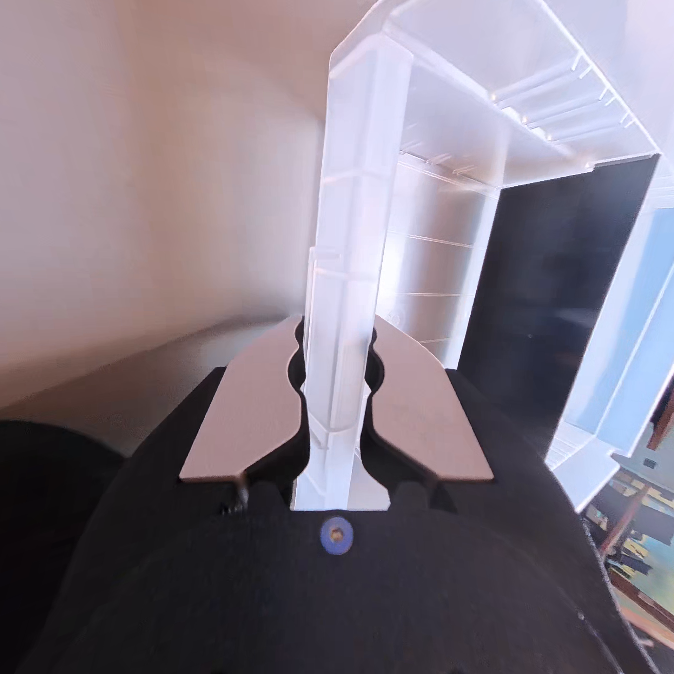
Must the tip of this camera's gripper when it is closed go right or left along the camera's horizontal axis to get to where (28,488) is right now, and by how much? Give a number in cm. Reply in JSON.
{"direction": "left", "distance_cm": 10.5}

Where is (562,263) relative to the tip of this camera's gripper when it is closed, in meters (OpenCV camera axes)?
(0.141, -0.037, 0.032)

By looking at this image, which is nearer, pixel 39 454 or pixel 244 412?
pixel 244 412

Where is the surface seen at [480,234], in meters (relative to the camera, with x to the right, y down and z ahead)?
(0.103, -0.074, 0.203)

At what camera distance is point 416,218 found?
0.167 m

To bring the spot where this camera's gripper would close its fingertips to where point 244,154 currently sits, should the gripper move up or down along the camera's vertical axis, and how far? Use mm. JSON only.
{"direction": "up", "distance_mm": 66}

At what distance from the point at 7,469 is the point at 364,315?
13.0 centimetres

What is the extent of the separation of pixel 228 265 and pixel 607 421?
0.380 m

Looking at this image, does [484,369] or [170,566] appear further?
[484,369]

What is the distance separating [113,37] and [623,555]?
16.160ft

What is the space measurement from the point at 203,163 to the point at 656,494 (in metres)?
7.253

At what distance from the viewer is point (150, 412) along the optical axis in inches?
5.00

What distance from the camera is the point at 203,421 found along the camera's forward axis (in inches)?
2.97

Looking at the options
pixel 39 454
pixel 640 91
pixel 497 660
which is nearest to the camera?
pixel 497 660

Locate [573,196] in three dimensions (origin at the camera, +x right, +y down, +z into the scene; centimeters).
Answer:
(14.1, -8.4, 16.9)

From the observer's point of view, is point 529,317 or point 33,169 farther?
point 529,317

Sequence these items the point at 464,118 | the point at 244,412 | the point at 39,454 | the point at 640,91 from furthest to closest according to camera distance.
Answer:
the point at 640,91 > the point at 464,118 > the point at 39,454 > the point at 244,412

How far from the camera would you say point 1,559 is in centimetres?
9.7

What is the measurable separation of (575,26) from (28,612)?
0.300 metres

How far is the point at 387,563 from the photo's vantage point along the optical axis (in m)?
0.046

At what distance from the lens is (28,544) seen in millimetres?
100

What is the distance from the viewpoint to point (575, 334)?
0.172m

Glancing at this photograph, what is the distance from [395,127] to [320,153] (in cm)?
5.0

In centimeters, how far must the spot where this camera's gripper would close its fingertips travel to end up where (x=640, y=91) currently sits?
30.3

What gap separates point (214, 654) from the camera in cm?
3.8

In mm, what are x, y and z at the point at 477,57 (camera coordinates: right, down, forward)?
(47, -94, 95)

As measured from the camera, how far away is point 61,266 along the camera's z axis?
0.097 m
